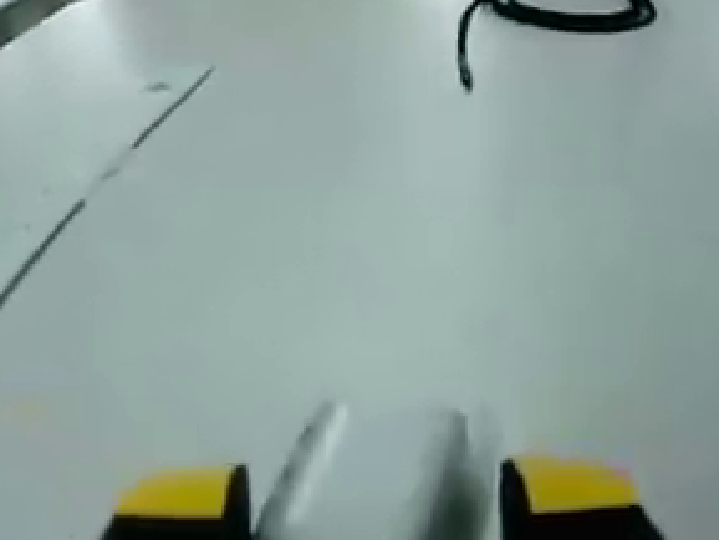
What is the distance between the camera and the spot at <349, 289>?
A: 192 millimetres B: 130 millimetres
A

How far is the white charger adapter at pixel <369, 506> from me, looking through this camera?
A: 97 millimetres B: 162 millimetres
A

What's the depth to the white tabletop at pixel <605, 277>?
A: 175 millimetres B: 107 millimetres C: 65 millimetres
A

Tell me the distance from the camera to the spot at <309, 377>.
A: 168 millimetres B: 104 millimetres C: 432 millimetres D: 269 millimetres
A

